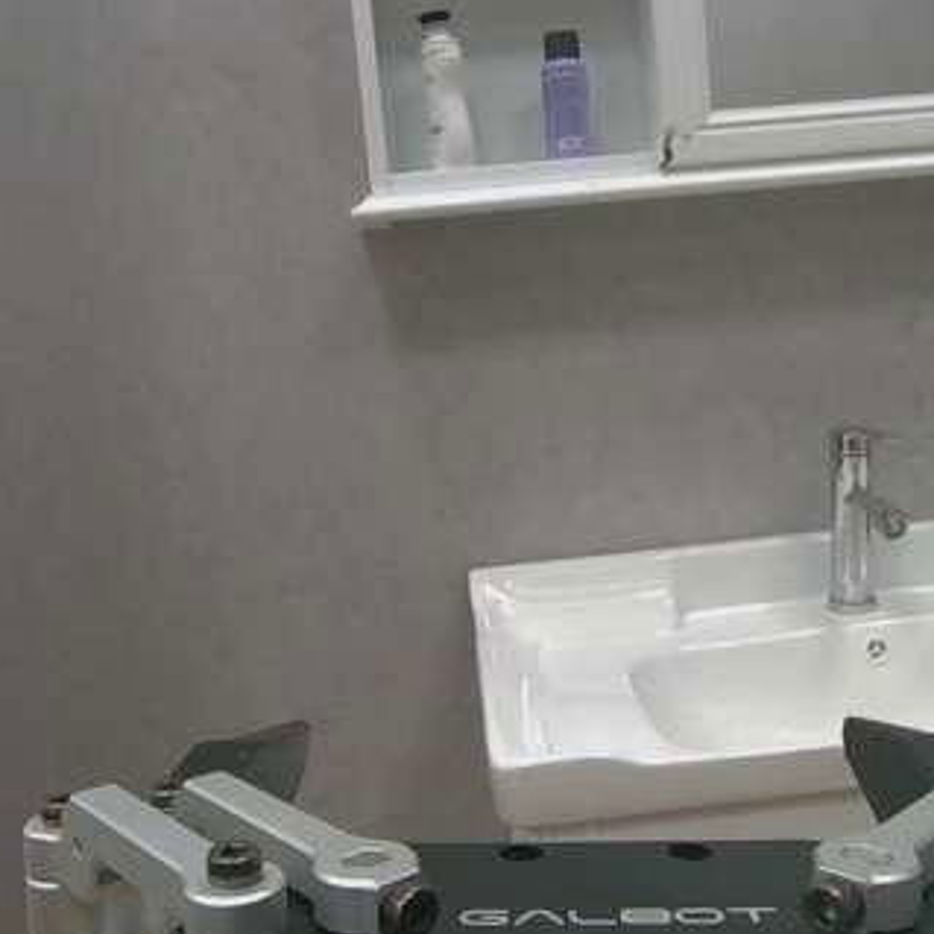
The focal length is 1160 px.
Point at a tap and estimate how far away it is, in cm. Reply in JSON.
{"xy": [862, 513], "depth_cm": 111.0}
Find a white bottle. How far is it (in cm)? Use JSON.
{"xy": [452, 142], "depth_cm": 103.0}
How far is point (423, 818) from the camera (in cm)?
120.8
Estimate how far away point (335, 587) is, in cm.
116.5
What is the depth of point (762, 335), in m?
1.157
